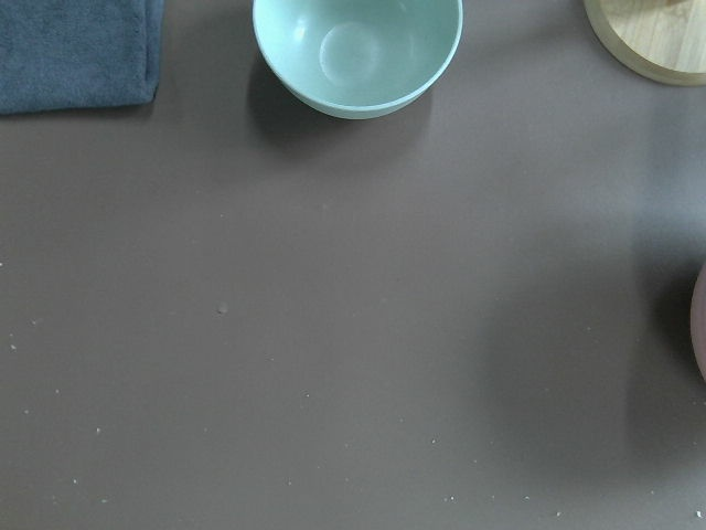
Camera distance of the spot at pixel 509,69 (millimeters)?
384 millimeters
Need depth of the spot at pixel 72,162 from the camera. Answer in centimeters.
36.9 centimeters
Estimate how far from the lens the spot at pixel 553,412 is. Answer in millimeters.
354 millimeters
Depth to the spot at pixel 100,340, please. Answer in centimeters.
35.4 centimeters
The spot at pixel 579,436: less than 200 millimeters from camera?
no
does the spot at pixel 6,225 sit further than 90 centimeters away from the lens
no
